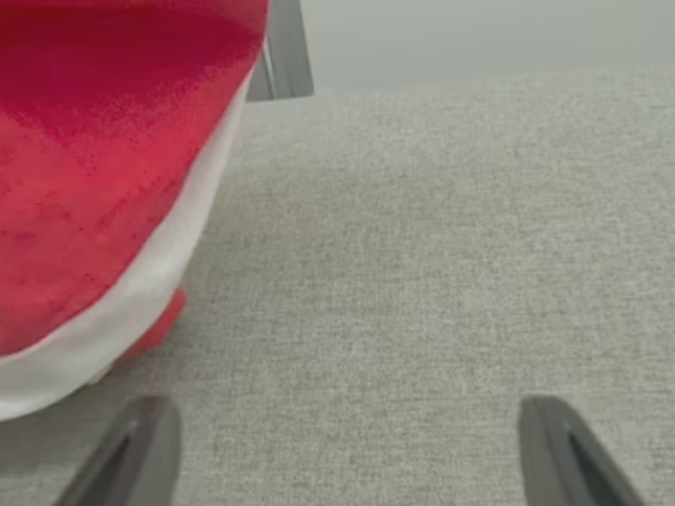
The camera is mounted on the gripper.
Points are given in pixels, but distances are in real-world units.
Input: What's the length of the vector from the spot at pixel (491, 143) to the spot at pixel (229, 283)? No need to be exact.
Output: About 12 cm
Input: How far from the camera would you say the spot at pixel (229, 283) is? No need to be exact.
Output: About 27 cm
Input: Can you tell how much farther the camera is from the spot at pixel (357, 2) than from the spot at pixel (229, 236)? No need to be exact.
Output: About 38 cm
Input: Quick check: how far is the spot at pixel (391, 295) from the spot at pixel (617, 207)? No need to be exact.
Output: About 8 cm
